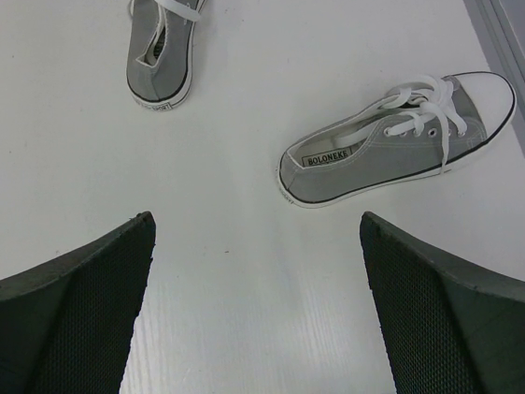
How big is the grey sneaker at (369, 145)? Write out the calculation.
Real size ≈ 24.6 cm
Edge pixels: (278, 176), (514, 96)
Size in the image = √((514 − 278)² + (176 − 96)²) = 249 px
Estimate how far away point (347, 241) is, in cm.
35.0
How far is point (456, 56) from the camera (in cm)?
41.3
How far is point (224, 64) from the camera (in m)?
0.406
